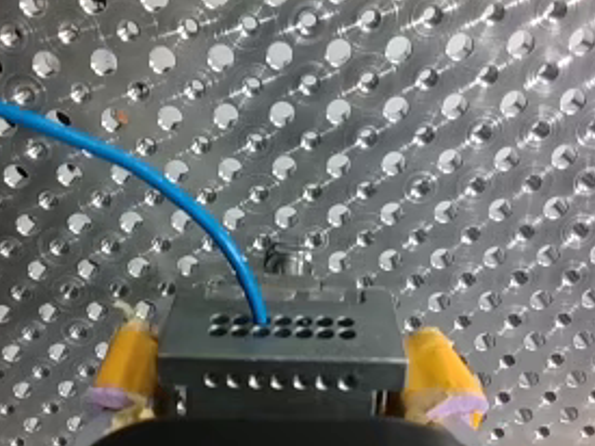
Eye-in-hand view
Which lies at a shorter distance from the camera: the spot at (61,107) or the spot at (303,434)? The spot at (303,434).
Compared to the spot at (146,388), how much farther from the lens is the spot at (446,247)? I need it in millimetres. 146mm.
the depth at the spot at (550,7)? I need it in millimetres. 218mm.
